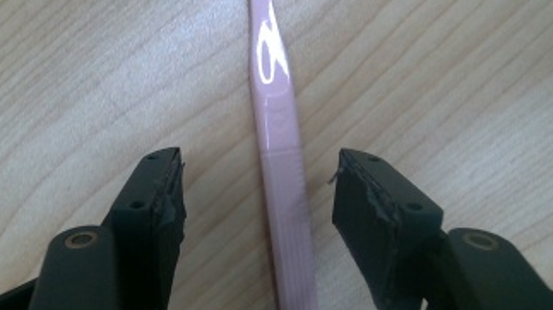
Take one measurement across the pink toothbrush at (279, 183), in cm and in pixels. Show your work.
Real span ≈ 1.2 cm
Opposite edges: (265, 185), (304, 180)
Span in pixels = √((304 − 265)² + (185 − 180)²) = 39 px
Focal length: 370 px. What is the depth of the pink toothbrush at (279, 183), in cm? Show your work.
Distance from the camera = focal length × real span / span in pixels = 370 × 1.2 / 39 = 11.4 cm
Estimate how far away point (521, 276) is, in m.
0.062
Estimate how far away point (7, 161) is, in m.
0.115
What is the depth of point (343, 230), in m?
0.100
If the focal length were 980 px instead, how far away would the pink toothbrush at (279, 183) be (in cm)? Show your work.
Distance from the camera = focal length × real span / span in pixels = 980 × 1.2 / 39 = 30.2 cm
